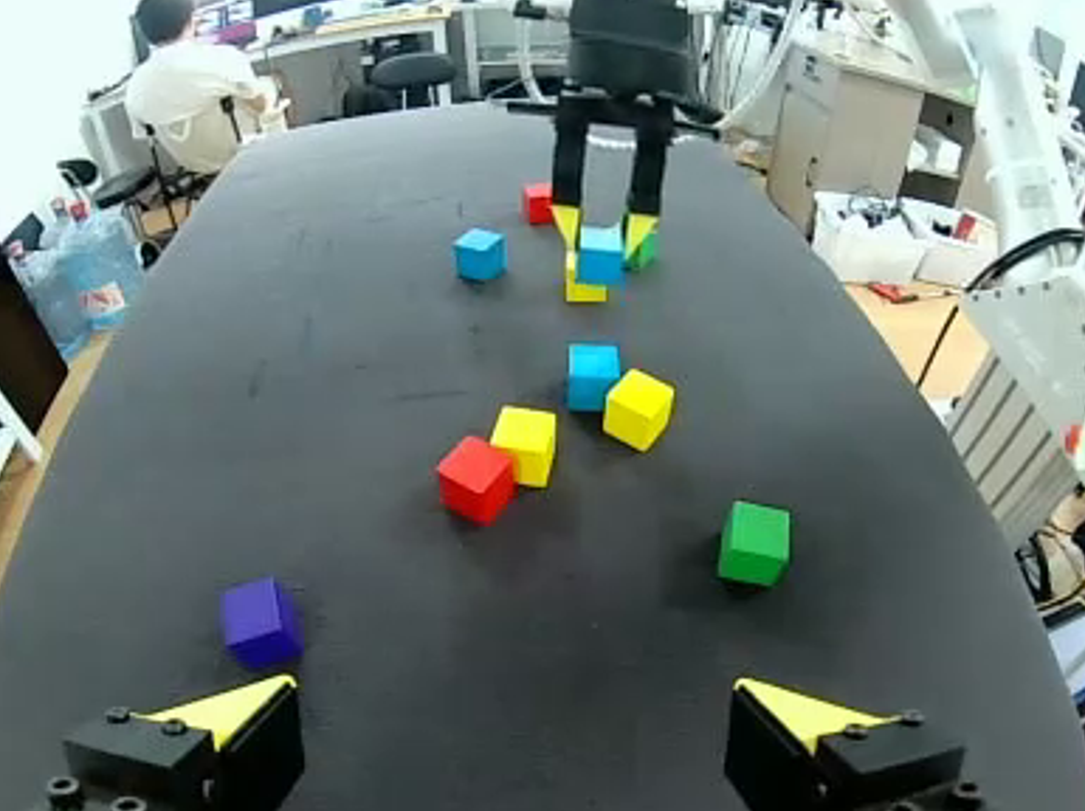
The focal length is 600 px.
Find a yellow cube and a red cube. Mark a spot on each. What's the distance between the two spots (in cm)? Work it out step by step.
Yellow cube: pixel (638, 409), depth ≈ 32.9 cm
Red cube: pixel (474, 474), depth ≈ 30.5 cm
Gap in the image plane ≈ 9.7 cm
Depth gap = 32.9 − 30.5 = 2.4 cm
Straight-line distance = √(gap in the image plane² + depth gap²) = √(9.7² + 2.4²) = 10.0 cm
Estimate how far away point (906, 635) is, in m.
0.26
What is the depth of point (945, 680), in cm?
24.1
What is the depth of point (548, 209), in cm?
51.5
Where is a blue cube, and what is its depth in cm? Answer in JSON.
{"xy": [593, 367], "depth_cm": 35.3}
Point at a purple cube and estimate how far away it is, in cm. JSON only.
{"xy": [263, 635], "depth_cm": 25.1}
